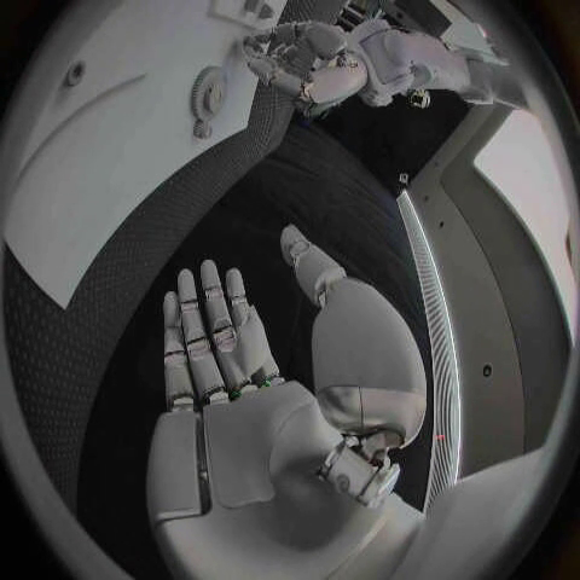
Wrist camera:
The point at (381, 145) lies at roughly 115cm from the camera.
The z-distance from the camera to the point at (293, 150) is 101cm.
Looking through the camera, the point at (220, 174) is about 29cm away.
